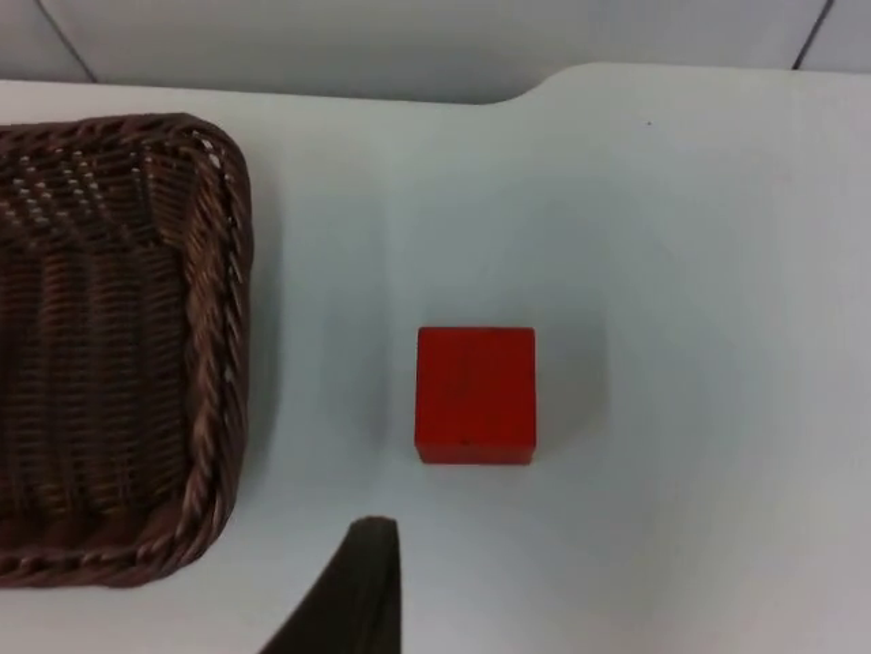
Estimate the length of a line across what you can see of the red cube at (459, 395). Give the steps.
True span ~ 4.8 cm
Endpoints: (415, 395), (535, 395)
Span in the image = 535 - 415 = 120 px
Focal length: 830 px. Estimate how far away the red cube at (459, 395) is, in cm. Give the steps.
Distance = focal length * true span / span in the image = 830 * 4.8 / 120 = 33.2 cm
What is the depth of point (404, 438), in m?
0.381
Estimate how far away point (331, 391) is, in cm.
39.0
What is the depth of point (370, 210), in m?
0.419
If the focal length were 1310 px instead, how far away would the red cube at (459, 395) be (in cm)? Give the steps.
Distance = focal length * true span / span in the image = 1310 * 4.8 / 120 = 52.4 cm
